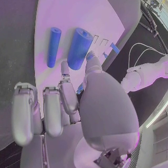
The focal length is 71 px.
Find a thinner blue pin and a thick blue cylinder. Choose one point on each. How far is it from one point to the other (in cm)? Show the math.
Thinner blue pin: at (54, 47), depth ≈ 8.7 cm
Thick blue cylinder: at (79, 49), depth ≈ 11.5 cm
Offset in the image plane ≈ 3.4 cm
Depth offset = 11.5 - 8.7 = 2.8 cm
Straight-line distance = sqrt(offset in the image plane^2 + depth offset^2) = sqrt(3.4^2 + 2.8^2) = 4.4 cm
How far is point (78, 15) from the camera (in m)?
0.093
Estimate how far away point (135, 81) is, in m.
0.326
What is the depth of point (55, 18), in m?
0.074
